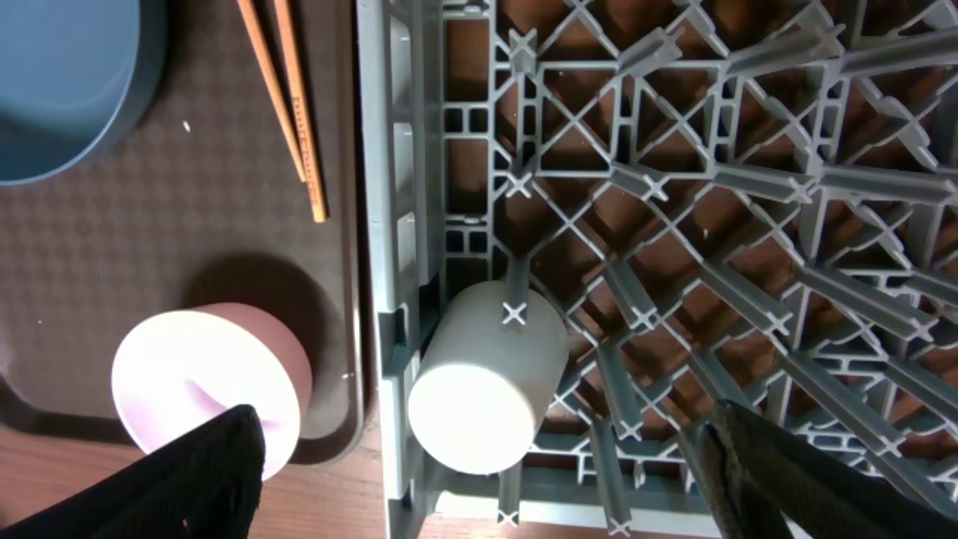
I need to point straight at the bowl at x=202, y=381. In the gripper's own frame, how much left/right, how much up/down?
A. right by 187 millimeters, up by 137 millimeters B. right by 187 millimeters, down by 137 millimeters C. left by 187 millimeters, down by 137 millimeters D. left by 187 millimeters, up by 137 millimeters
C
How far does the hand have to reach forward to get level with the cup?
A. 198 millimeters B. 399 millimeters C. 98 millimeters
C
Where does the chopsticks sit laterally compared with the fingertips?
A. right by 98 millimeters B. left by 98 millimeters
B
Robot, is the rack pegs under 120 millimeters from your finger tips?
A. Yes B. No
B
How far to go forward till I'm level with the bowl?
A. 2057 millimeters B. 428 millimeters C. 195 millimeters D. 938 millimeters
C
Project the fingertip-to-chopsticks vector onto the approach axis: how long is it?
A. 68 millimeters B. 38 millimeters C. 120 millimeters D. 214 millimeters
D
